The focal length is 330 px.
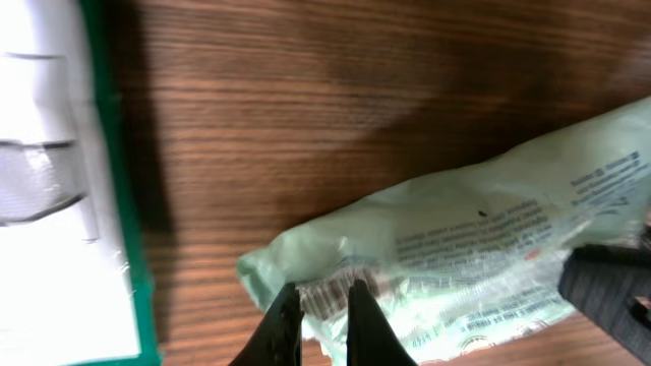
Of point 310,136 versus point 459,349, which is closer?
point 310,136

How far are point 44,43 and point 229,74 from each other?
0.033m

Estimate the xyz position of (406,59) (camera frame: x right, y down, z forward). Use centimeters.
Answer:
(2.1, -3.2, 8.6)

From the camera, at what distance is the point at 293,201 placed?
10.0cm

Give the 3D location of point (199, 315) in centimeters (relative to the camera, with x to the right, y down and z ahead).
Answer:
(-4.5, 4.6, 11.6)

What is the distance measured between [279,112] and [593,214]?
97mm

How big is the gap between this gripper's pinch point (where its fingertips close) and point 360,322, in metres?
0.029

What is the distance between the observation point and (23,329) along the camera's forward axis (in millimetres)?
84

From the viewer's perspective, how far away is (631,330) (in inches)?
3.37

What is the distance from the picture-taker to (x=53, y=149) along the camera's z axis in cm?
6.1

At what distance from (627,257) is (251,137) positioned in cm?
10.1

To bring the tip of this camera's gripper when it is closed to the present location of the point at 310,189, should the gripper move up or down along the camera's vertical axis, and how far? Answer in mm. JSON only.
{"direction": "up", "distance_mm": 32}

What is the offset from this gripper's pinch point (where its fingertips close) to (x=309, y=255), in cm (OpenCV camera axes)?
(-0.4, -1.3, 0.1)

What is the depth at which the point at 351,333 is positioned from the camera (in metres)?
0.066

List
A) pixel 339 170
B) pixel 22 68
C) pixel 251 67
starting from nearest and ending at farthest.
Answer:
pixel 22 68 → pixel 251 67 → pixel 339 170

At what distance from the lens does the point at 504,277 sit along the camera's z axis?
0.101 metres

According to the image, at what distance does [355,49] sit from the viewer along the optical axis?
81 millimetres

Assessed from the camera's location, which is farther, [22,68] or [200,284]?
[200,284]

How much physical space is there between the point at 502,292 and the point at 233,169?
0.301 ft

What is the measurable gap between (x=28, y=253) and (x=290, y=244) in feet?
0.199

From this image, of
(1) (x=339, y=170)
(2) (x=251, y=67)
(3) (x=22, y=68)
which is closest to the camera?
(3) (x=22, y=68)

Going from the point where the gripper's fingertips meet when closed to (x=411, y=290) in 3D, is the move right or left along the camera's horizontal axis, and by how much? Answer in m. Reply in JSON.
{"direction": "right", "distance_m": 0.026}

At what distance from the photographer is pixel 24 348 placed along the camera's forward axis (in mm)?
87

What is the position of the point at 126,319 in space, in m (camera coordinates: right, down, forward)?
(-0.056, 0.038, 0.091)

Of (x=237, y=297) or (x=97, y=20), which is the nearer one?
(x=97, y=20)

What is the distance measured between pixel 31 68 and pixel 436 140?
9.5cm

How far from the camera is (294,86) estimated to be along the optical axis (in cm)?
8.2
